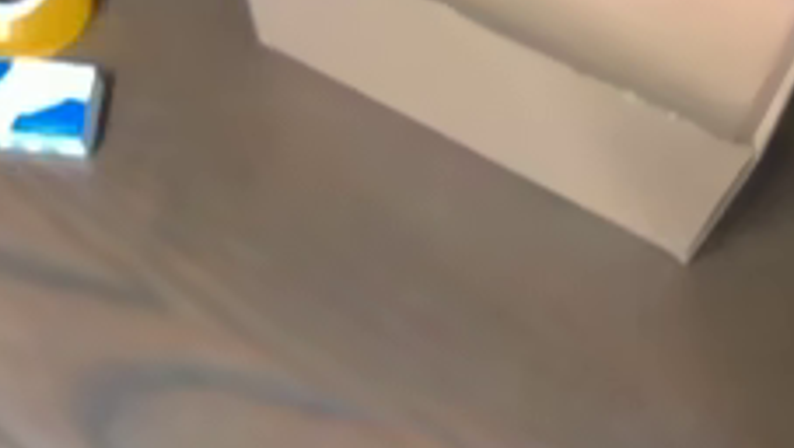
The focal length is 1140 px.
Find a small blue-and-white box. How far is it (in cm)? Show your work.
Location: (26, 103)
Opposite edges: (20, 148), (28, 61)
Apparent span = √((28 − 20)² + (148 − 61)²) = 87 px
Actual span ≈ 3.5 cm
Distance from the camera = focal length × actual span ÷ apparent span = 1140 × 3.5 ÷ 87 = 45.9 cm
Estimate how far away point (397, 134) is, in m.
0.448
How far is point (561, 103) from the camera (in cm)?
37.5
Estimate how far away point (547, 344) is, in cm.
43.1
